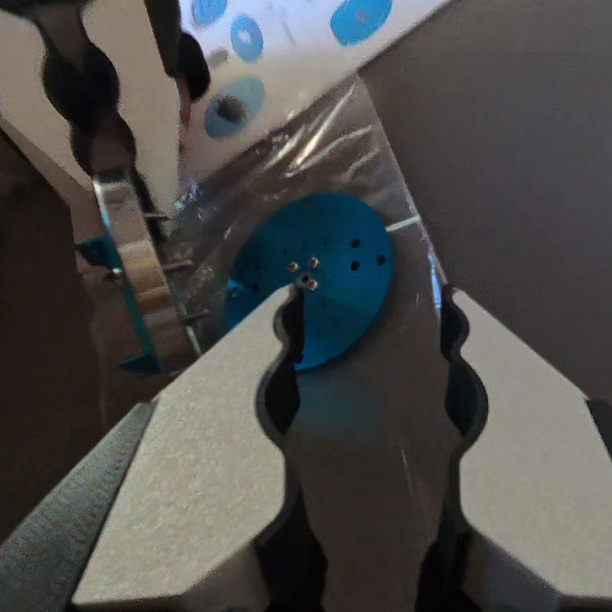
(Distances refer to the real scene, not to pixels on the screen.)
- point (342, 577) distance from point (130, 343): 15.8 centimeters
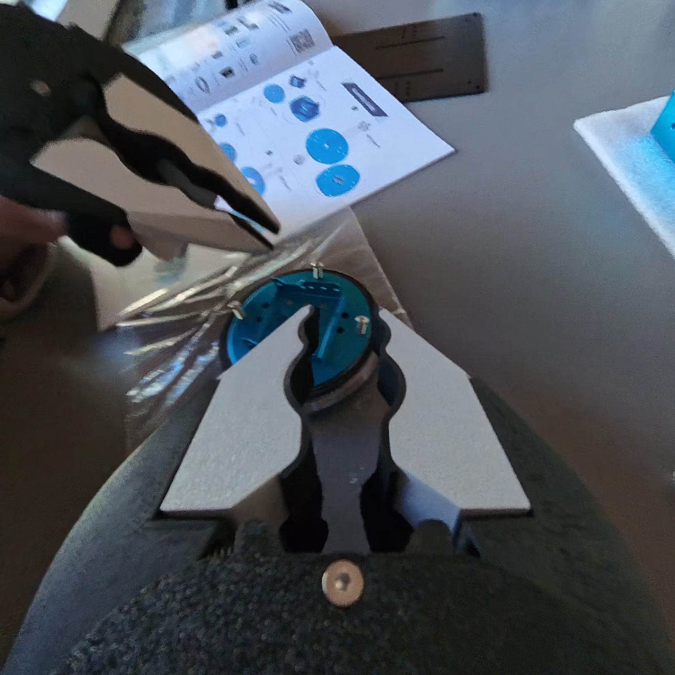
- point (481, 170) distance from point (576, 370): 15.5 centimeters
